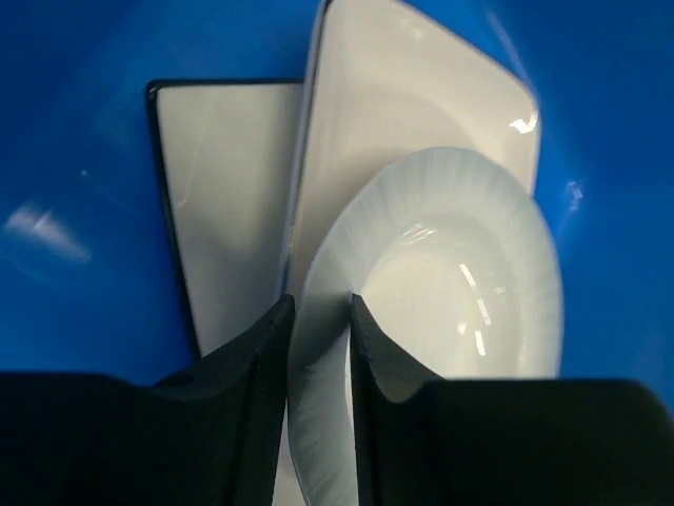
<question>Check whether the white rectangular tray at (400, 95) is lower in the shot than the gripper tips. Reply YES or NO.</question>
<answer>NO.</answer>
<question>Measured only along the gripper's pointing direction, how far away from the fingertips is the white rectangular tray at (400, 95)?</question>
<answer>88mm.</answer>
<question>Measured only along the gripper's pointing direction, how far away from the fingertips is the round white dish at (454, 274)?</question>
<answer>39mm.</answer>
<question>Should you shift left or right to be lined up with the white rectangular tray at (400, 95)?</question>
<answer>Right.</answer>
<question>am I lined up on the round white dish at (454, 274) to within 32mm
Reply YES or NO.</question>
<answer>NO.</answer>
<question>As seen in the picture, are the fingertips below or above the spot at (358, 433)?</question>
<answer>Above.</answer>
